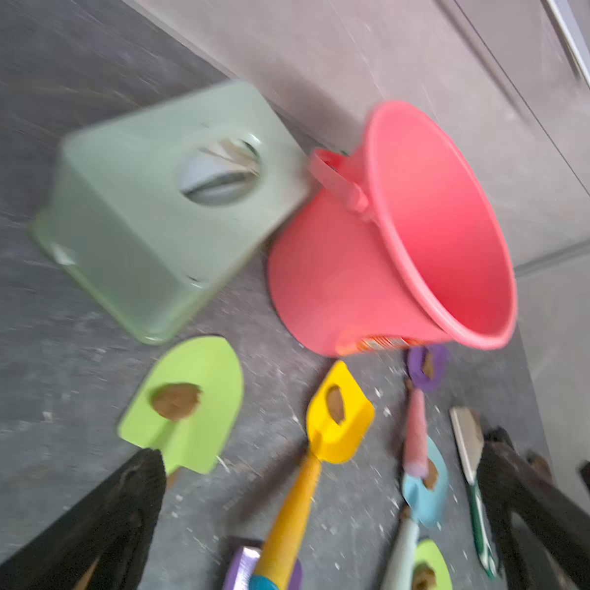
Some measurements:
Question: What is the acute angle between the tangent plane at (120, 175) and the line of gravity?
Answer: about 85 deg

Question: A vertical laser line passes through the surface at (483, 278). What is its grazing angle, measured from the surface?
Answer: about 13 deg

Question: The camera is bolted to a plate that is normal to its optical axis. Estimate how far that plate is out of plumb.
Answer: about 50 deg

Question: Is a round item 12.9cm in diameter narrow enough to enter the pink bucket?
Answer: yes

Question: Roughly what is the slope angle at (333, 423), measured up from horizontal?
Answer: about 9 deg

